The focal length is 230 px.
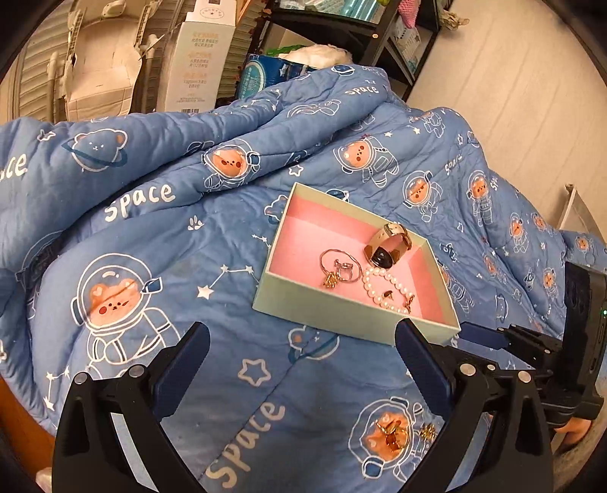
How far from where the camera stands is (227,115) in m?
0.263

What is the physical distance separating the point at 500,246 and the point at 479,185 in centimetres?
18.4

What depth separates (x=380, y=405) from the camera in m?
0.157

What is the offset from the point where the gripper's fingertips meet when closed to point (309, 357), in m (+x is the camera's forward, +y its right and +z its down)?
(0.042, 0.005, 0.047)

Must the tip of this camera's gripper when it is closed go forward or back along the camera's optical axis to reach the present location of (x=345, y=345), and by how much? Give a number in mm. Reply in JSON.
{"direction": "forward", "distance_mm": 59}

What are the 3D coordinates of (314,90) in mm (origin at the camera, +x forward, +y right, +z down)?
(357, 22, -310)

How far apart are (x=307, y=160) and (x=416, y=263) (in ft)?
0.725

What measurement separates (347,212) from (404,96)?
1.285 metres

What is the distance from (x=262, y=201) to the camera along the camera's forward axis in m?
0.289

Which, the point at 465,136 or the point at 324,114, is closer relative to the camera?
the point at 324,114

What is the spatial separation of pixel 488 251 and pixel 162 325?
0.667 m

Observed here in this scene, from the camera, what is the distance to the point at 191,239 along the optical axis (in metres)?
0.201

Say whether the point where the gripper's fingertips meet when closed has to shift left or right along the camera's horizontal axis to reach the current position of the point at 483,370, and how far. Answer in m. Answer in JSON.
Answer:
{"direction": "right", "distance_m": 0.064}

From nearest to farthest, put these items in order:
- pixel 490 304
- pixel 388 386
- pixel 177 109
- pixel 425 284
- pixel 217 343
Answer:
1. pixel 217 343
2. pixel 388 386
3. pixel 425 284
4. pixel 490 304
5. pixel 177 109

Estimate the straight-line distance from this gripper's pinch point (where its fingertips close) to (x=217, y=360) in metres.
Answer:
0.070

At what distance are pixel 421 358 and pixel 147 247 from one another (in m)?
0.201

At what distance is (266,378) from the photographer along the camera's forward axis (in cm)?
14.7

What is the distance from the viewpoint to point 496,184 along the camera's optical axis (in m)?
0.444

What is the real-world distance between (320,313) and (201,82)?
49.5 cm

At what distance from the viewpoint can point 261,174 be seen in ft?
0.967

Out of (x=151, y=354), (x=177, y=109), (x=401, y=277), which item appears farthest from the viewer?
(x=177, y=109)

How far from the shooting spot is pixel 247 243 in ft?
0.752

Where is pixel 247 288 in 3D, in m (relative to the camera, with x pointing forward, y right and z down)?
(0.194, -0.048, 0.028)

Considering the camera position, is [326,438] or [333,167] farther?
[333,167]

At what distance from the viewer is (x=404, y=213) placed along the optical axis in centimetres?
39.0

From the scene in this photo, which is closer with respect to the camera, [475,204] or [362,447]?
[362,447]

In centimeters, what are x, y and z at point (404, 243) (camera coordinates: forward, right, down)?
(28.1, 13.1, -1.6)
